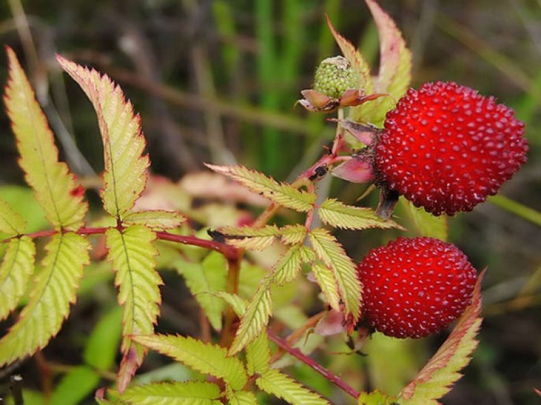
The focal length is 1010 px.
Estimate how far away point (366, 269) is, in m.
0.167
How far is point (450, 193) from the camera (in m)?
0.156
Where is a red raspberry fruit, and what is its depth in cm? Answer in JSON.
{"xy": [448, 147], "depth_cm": 15.4}
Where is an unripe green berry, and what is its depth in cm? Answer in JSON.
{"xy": [335, 76], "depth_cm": 16.3}
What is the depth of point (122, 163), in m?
0.159
